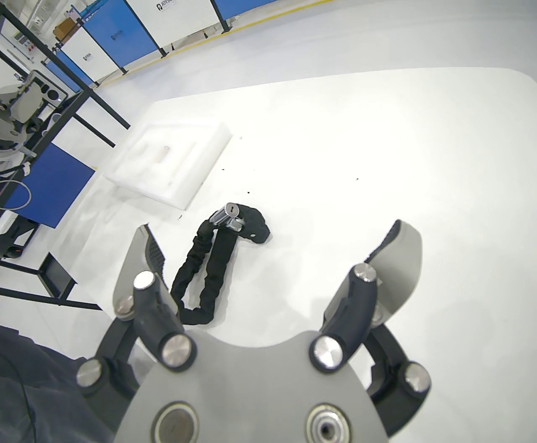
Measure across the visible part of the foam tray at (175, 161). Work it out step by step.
Real size: about 20.2 cm
Edges: (142, 194), (190, 119)
Size in the image = sqrt((190 - 142)^2 + (194 - 119)^2) = 89 px
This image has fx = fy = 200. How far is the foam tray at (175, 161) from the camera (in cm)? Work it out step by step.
Distance = focal length * real size / size in the image = 200 * 20.2 / 89 = 45.4 cm
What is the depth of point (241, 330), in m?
0.256
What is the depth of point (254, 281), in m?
0.278
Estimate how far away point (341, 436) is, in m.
0.044
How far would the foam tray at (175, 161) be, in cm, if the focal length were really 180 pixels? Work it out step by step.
Distance = focal length * real size / size in the image = 180 * 20.2 / 89 = 40.9 cm
